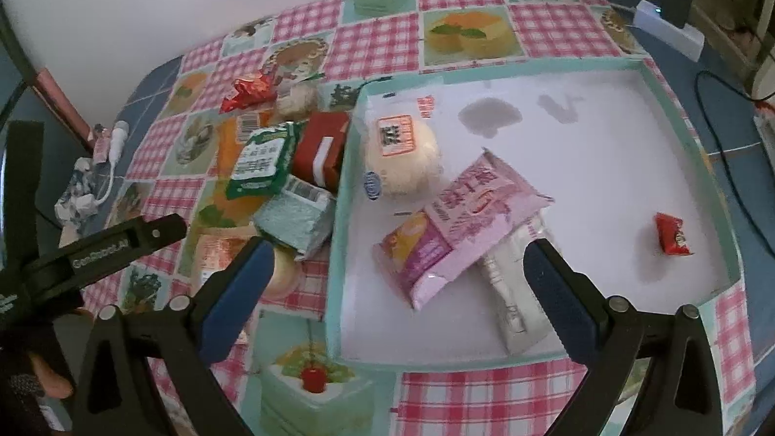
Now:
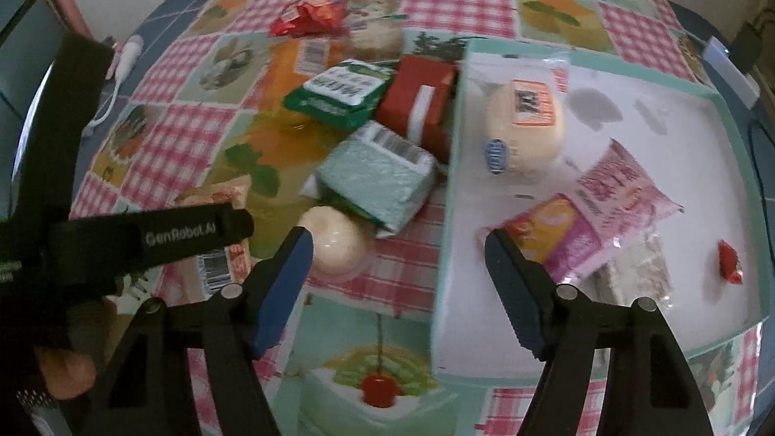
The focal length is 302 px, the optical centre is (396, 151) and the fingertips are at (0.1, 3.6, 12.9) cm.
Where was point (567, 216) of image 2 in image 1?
[420, 226]
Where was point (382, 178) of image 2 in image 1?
[293, 216]
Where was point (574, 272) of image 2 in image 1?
[432, 272]
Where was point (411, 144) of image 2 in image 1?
[314, 186]
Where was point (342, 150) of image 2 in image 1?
[268, 200]
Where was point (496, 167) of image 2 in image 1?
[373, 194]
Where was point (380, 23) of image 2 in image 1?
[299, 87]
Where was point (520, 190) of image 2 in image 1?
[401, 208]
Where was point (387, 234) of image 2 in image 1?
[301, 257]
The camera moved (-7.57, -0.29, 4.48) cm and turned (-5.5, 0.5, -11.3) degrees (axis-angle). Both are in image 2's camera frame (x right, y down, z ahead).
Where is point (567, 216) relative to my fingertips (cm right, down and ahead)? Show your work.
In image 1: (420, 226)
Lens distortion: too large to triangulate
Depth ≈ 12.4 cm
Right of the camera ≈ 8.1 cm
Down from the camera ≈ 3.1 cm
Offset = (right, down, depth) - fingertips = (8.1, 3.1, 12.4) - (0.1, 3.6, 12.9) = (8.0, -0.5, -0.5) cm
Would closing now pinch that exact spot? no
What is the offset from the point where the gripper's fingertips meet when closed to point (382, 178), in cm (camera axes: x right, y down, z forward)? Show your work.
In image 1: (293, 216)
Lens distortion: too large to triangulate
Depth ≈ 16.7 cm
Right of the camera = (x - centre x) · depth / focal length = (382 - 396) · 16.7 / 302 = -0.8 cm
Down from the camera = (y - centre y) · depth / focal length = (178 - 151) · 16.7 / 302 = 1.5 cm
Offset = (right, down, depth) - fingertips = (-0.8, 1.5, 16.7) - (0.1, 3.6, 12.9) = (-0.9, -2.1, 3.8) cm
Would closing now pinch that exact spot? no
